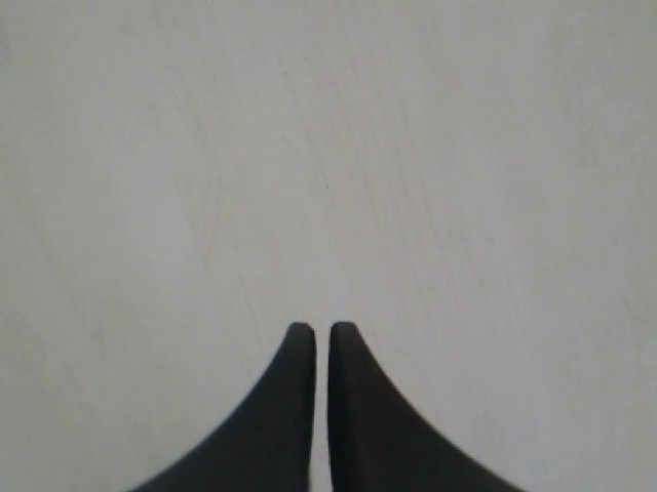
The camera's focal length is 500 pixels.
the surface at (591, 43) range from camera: 0.199 m
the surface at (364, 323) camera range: 0.219 m
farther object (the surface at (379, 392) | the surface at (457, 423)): the surface at (457, 423)
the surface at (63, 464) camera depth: 0.230 m
